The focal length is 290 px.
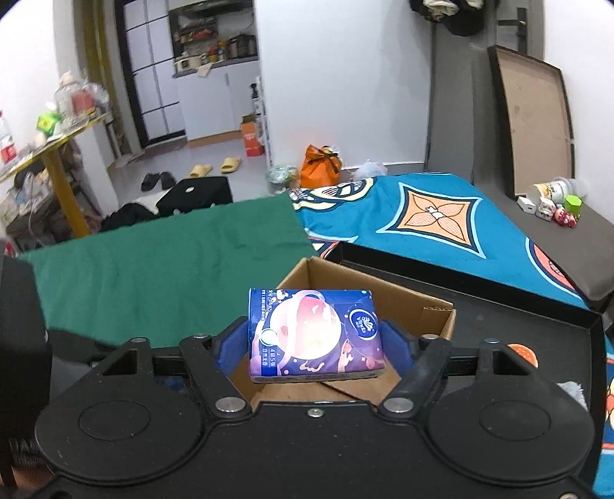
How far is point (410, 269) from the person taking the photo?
36.5 cm

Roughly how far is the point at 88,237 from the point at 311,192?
0.559 meters

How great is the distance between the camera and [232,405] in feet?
0.180

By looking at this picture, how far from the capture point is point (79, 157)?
107.8cm

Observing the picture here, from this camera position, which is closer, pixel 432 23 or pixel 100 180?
pixel 432 23

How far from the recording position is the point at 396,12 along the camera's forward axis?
1.009m

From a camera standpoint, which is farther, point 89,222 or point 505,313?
point 89,222

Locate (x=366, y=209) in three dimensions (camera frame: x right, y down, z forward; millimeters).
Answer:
(93, -79, 513)

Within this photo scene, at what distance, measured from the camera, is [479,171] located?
0.620 m

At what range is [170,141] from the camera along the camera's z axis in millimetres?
2673

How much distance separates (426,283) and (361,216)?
0.187m

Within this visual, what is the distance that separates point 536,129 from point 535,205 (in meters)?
0.246

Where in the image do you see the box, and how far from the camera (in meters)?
(422, 307), 0.230 meters

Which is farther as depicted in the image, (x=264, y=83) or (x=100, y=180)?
(x=100, y=180)

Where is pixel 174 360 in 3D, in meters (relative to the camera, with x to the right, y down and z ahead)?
(-0.045, 0.034, 0.079)

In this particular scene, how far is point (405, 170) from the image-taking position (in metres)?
1.602

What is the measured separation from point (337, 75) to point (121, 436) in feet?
4.904

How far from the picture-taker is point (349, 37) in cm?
109.2
